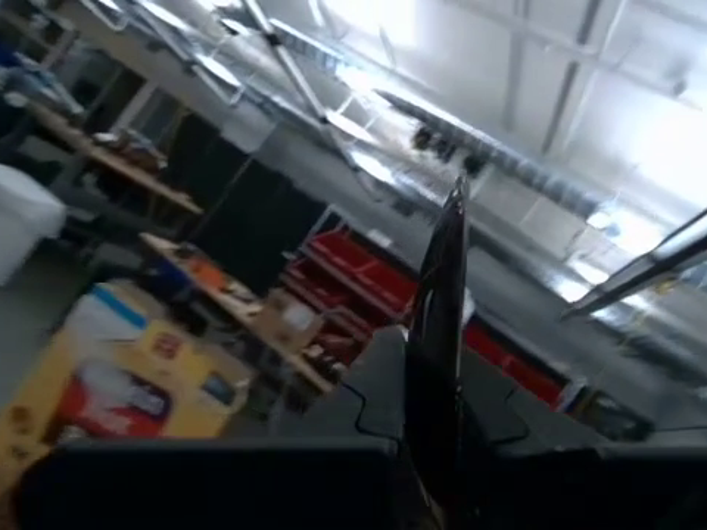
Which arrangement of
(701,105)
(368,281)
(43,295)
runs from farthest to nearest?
(368,281) > (43,295) > (701,105)

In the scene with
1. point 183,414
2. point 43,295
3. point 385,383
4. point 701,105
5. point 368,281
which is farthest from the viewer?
point 368,281

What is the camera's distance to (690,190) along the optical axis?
116.06 inches

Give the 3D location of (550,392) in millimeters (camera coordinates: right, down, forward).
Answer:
(1863, 1207, 4405)

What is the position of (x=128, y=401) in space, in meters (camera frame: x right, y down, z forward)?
(-0.237, 0.144, 0.512)

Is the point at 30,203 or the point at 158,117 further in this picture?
the point at 158,117

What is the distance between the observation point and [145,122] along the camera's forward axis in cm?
460.0

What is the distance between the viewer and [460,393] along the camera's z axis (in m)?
0.074

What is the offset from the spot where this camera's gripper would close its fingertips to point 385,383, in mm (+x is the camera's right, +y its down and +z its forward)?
(-10, -1, -33)

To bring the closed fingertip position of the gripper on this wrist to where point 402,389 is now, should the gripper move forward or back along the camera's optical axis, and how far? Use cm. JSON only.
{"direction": "back", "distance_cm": 3.4}

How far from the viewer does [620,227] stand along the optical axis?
3.346m

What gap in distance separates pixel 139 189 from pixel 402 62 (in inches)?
92.69

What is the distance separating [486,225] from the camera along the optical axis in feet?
14.670

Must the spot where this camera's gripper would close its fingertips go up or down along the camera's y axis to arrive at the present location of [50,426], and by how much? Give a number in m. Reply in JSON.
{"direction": "down", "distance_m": 0.150}

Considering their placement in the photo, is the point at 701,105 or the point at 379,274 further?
the point at 379,274

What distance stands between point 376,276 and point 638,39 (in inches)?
106.48

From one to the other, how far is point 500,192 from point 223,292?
261.0 centimetres

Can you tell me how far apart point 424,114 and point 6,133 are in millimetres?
2958

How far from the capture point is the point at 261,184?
4529 mm

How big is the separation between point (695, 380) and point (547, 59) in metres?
3.505

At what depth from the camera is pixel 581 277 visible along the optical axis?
13.821 feet

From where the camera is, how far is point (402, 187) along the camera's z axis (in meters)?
4.679

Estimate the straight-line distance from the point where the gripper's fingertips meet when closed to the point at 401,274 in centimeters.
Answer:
433.6

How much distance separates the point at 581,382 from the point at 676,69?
305.0cm

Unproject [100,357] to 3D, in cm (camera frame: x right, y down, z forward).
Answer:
(-26.7, 9.8, 51.4)

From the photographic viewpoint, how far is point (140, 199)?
154.12 inches

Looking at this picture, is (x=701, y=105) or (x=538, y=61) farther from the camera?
(x=538, y=61)
